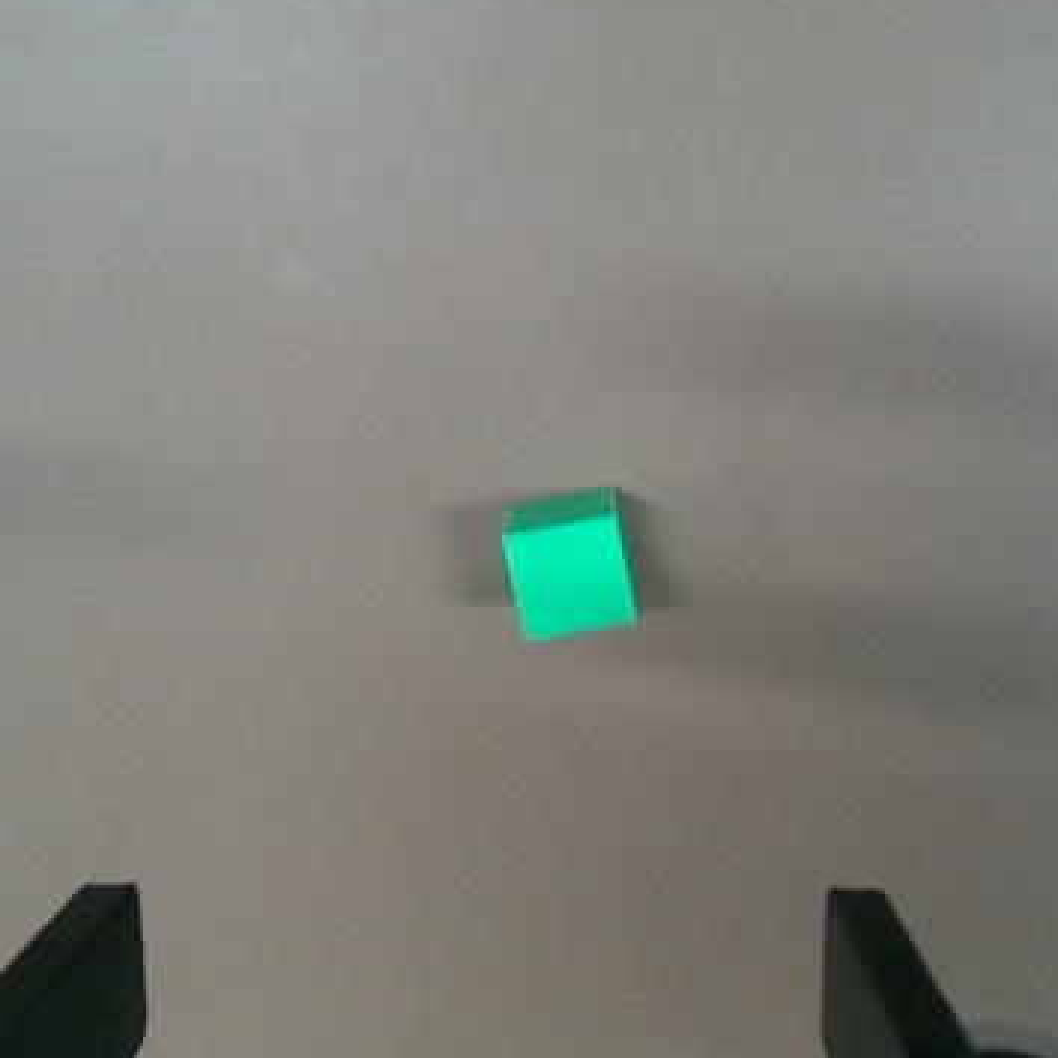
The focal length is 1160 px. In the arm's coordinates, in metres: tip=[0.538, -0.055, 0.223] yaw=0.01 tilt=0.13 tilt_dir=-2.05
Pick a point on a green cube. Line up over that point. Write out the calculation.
Green cube: pixel (566, 554)
Where the gripper would land: (564, 597)
Error right in the picture: about 0.000 m
Error up in the picture: about 0.013 m
Picture right, in the arm's axes = (cos(yaw), sin(yaw)) = (cos(0.01), sin(0.01)) = (1.000, 0.010)
Picture up, in the arm's axes = (-sin(yaw), cos(yaw)) = (-0.010, 1.000)
Move = error right * picture right + error up * picture up = 0.000 * (1.000, 0.010) + 0.013 * (-0.010, 1.000) = (0.000, 0.013) m
Target = tip + move = (0.538, -0.055) + (0.000, 0.013) = (0.538, -0.042) m
Length of the move = sqrt(0.000^2 + 0.013^2) = 0.013 m
Lined up already (within 0.02 m)? 0.013 < 0.02, so yes
